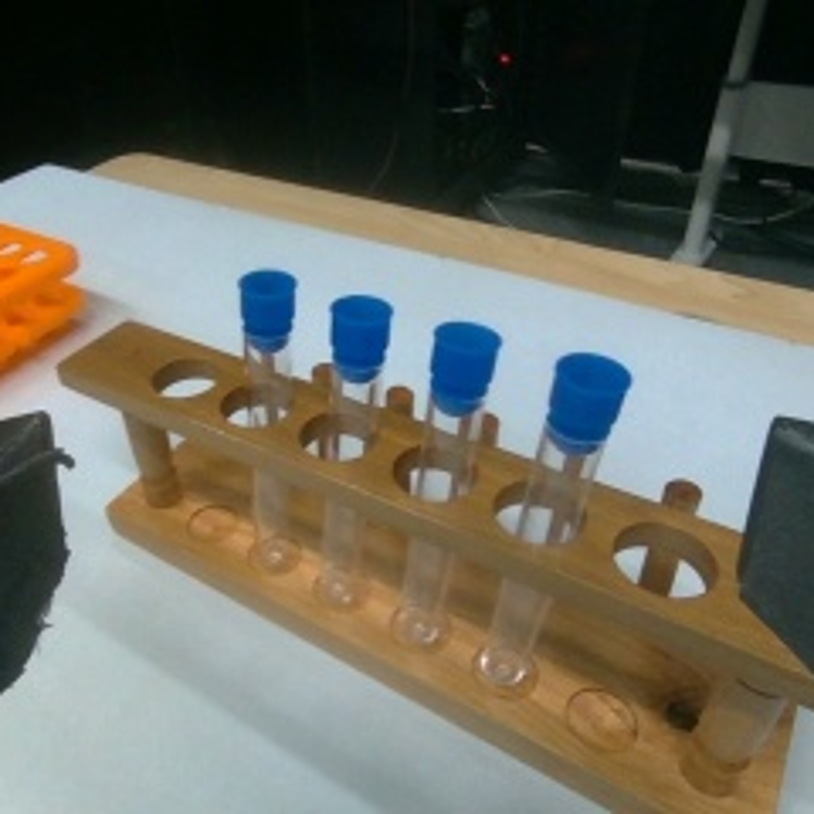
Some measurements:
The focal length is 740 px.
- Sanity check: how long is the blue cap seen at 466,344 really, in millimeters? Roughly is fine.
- approximately 22 mm
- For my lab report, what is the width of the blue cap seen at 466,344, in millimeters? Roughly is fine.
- approximately 14 mm
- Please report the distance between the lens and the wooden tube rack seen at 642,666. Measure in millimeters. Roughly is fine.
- approximately 225 mm
